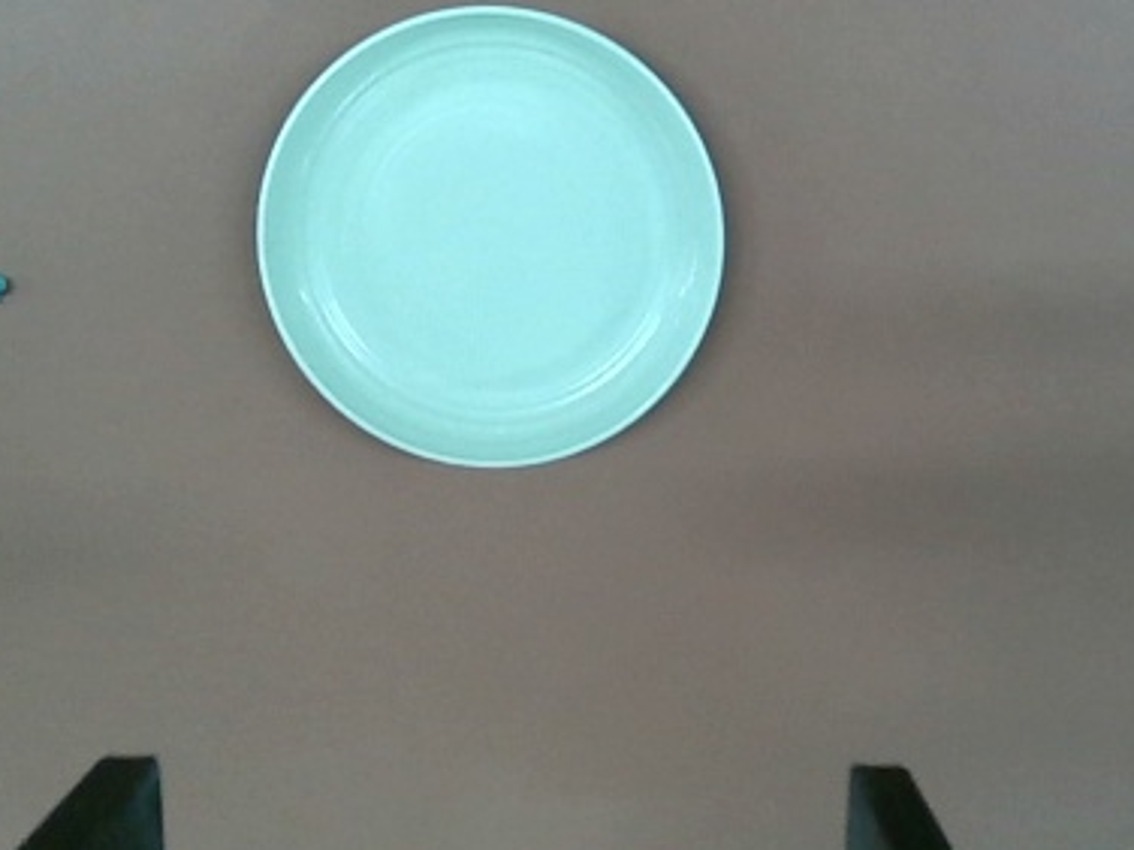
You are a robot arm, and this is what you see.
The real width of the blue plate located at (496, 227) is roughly 19.7 centimetres.
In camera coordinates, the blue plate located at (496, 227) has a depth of 51.5 centimetres.
